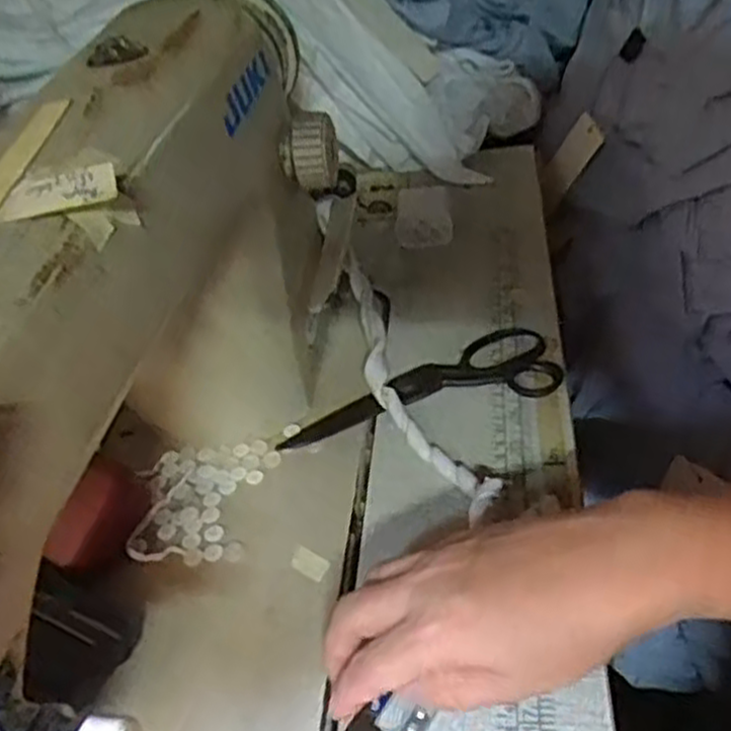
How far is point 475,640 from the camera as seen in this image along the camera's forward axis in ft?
0.935

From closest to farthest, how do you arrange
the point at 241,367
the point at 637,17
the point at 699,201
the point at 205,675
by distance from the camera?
the point at 205,675
the point at 241,367
the point at 699,201
the point at 637,17

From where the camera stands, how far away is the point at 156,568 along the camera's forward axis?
16.04 inches

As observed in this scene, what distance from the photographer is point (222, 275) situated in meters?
0.394

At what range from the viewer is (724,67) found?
0.541 metres

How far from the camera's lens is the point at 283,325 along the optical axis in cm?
44.6

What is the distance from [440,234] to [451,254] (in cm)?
1.7

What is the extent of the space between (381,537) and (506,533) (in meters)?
0.110

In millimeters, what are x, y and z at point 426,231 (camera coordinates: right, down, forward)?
(46, -101, 595)

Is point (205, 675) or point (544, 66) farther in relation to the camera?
point (544, 66)

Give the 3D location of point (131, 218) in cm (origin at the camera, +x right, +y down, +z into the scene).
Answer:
(-8.3, -5.2, 28.3)

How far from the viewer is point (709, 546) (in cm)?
28.8

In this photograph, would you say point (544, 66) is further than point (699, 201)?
Yes

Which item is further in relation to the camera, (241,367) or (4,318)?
(241,367)

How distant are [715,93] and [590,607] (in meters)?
0.415

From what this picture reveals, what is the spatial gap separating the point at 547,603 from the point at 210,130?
0.248 m

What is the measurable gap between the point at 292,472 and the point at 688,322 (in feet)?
0.975

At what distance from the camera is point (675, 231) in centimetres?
57.1

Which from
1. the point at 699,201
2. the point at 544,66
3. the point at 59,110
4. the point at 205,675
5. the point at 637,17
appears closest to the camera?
the point at 59,110

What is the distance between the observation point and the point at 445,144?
67.2cm

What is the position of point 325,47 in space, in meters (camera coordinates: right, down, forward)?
(-0.031, -0.246, 0.613)

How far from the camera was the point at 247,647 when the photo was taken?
14.54 inches

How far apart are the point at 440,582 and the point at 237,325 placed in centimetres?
18.2
